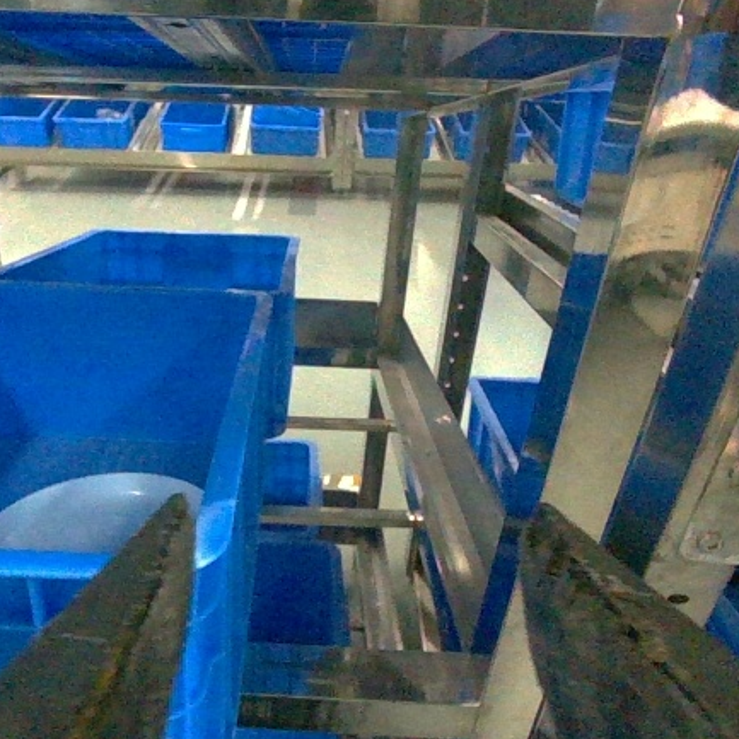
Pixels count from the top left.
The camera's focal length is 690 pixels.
Along the line the hand is pointing, how far ahead of the fingertips does the folding metal rack seen at [678, 289] lie? Use centimeters.
18.6 cm.
Where is the folding metal rack seen at [678, 289] left-right relative to the gripper fingers, and how far? Use centimeters.
14.8 cm right.
